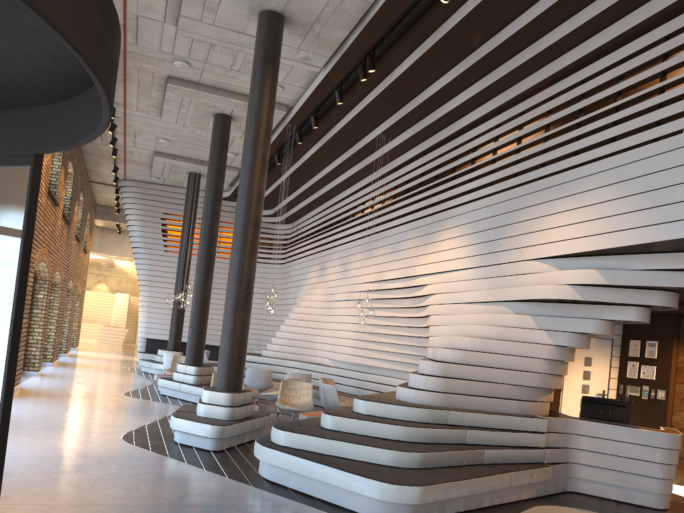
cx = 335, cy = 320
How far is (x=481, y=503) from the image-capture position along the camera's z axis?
6074 millimetres

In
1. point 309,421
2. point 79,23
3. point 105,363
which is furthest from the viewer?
point 105,363

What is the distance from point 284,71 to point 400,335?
575 cm

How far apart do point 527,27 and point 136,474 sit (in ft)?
22.3

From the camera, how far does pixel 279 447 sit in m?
6.26

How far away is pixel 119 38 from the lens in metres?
2.48

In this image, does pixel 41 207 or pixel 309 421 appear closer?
pixel 309 421

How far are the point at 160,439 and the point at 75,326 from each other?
17.4 m

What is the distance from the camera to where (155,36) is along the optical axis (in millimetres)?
9568

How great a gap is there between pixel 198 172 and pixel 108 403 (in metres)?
8.98

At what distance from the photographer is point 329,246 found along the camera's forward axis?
15.6 m

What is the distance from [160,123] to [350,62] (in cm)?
627

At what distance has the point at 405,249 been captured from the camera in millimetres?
11262

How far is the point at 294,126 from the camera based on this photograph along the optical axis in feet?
40.4

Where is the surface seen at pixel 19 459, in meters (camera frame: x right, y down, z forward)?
(-3.23, 1.42, 6.03)

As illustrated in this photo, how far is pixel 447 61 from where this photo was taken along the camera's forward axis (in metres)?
8.57

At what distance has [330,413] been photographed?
22.1ft

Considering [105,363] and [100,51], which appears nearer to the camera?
[100,51]

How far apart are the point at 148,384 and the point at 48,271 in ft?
11.2

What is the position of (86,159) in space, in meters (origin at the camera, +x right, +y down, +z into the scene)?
(-7.50, -4.85, 17.76)

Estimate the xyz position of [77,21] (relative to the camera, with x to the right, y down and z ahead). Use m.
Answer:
(-0.86, -1.00, 1.96)

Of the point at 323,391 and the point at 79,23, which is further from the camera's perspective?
the point at 323,391

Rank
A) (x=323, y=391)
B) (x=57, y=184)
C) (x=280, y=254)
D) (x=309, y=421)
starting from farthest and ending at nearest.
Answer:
(x=280, y=254) → (x=57, y=184) → (x=323, y=391) → (x=309, y=421)
